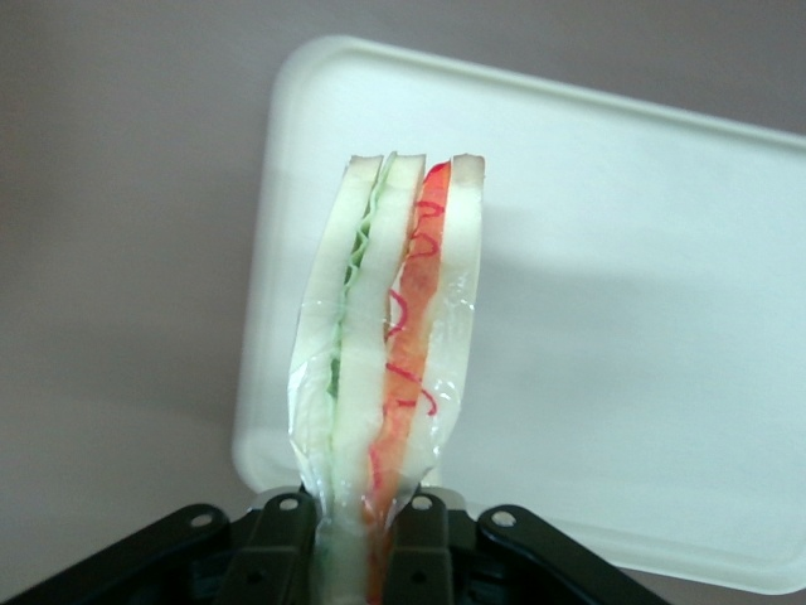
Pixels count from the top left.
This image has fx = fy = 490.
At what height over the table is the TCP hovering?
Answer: 12.5 cm
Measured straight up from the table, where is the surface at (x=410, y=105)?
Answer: 0.0 cm
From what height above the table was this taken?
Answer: 26.8 cm
